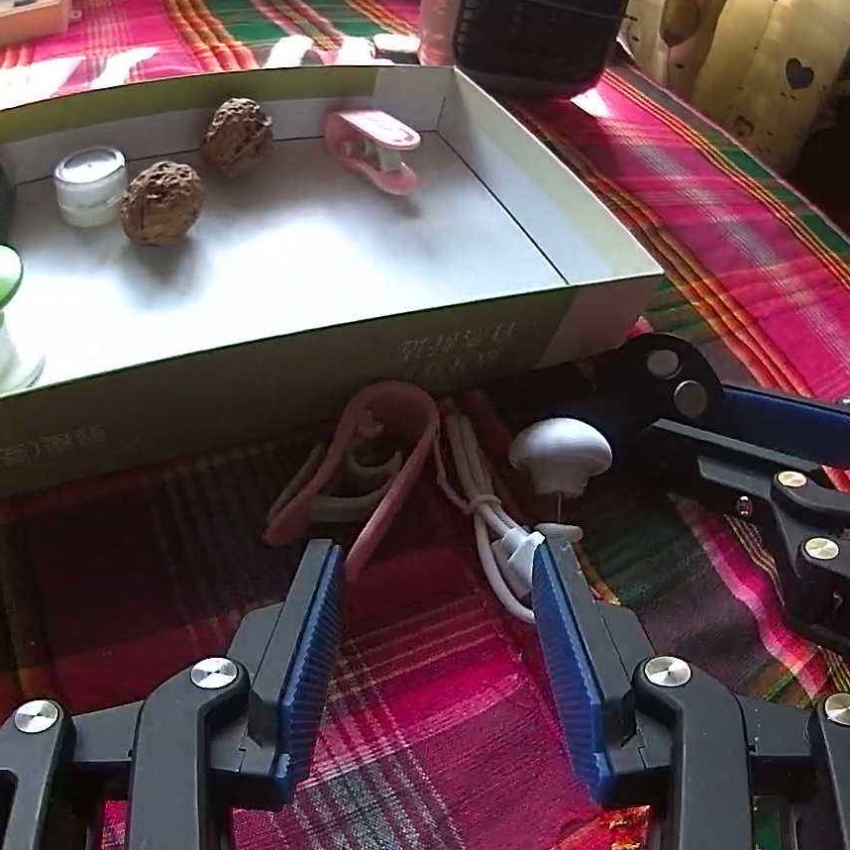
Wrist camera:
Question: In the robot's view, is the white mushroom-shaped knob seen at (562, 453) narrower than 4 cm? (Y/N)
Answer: Y

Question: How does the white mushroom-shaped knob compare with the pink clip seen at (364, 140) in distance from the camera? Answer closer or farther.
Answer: closer

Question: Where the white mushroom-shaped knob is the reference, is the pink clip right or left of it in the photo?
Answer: left

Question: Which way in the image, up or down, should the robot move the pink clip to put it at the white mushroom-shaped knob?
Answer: down

